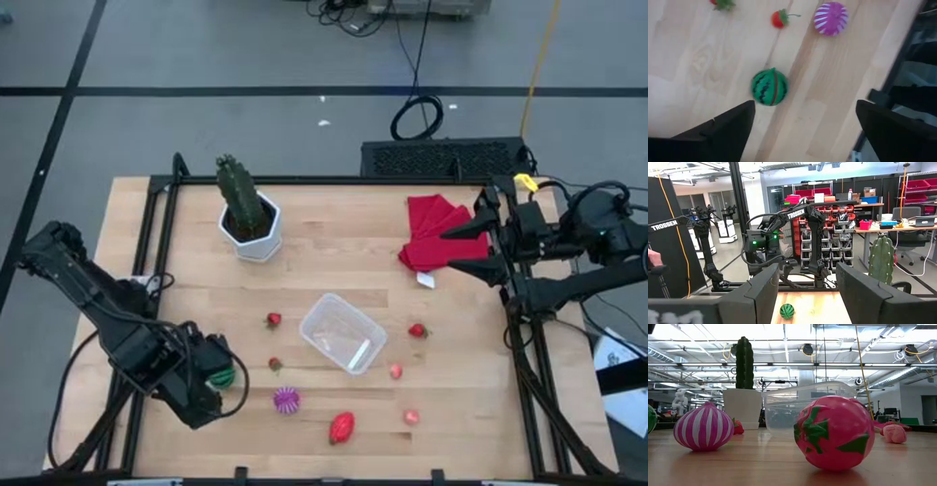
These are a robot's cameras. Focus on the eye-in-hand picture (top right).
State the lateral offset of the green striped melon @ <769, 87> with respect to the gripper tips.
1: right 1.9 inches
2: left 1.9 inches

2

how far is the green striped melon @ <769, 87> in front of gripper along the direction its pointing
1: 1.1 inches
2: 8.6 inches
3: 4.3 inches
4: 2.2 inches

3

